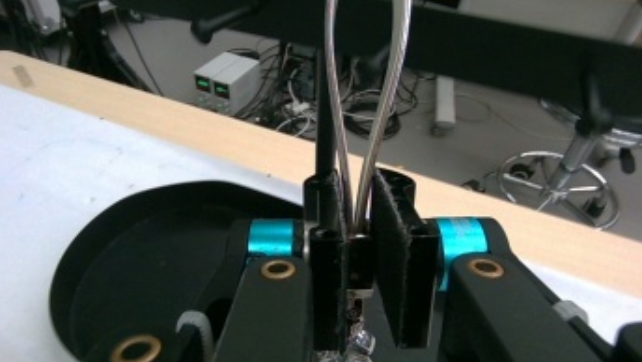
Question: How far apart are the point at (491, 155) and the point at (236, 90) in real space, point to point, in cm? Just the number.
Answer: 98.3

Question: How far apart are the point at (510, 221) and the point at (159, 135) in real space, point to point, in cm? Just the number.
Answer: 34.9

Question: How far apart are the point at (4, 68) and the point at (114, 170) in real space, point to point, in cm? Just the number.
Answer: 27.9

